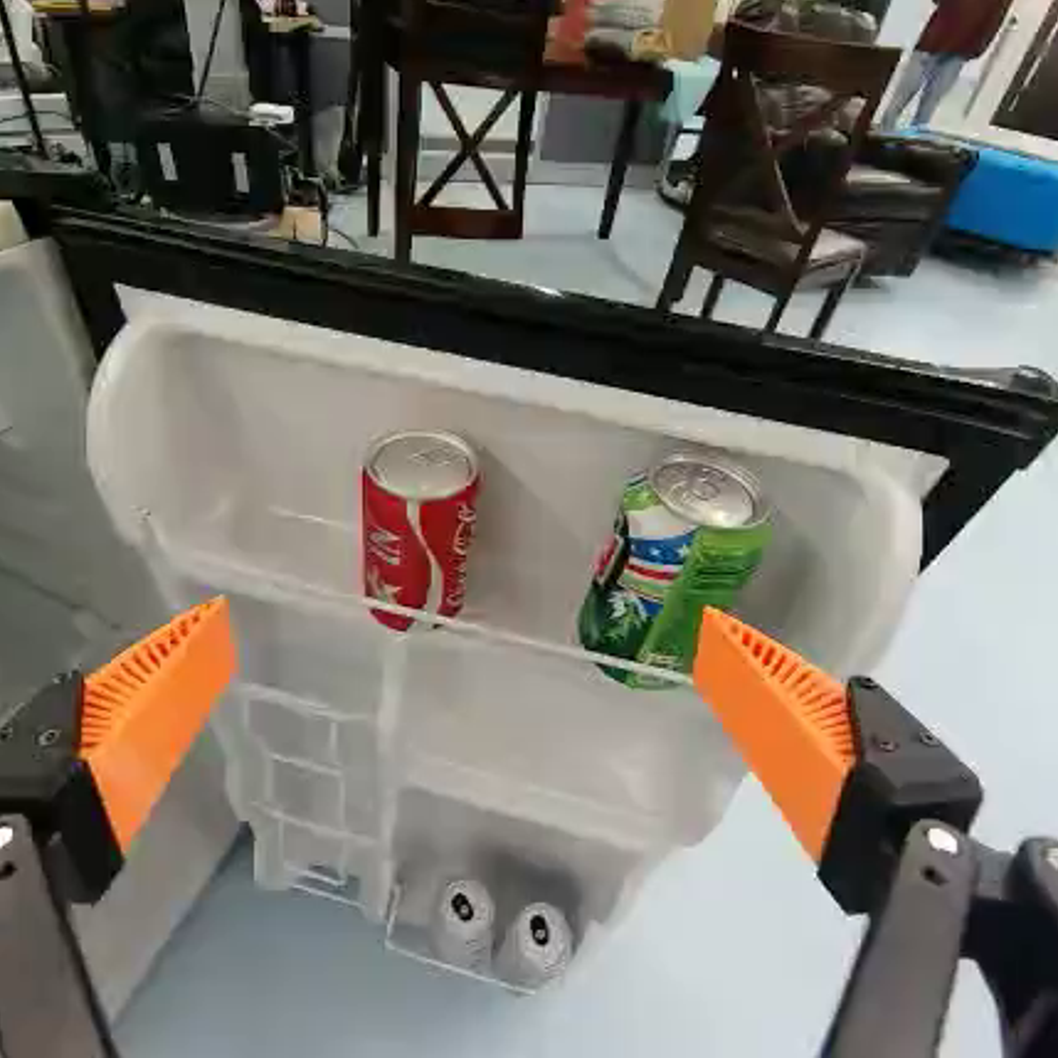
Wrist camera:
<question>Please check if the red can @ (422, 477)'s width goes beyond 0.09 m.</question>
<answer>No</answer>
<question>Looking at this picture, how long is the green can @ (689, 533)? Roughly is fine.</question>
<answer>0.11 m, roughly.</answer>
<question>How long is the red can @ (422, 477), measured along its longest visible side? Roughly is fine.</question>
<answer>About 0.09 m, I think.</answer>
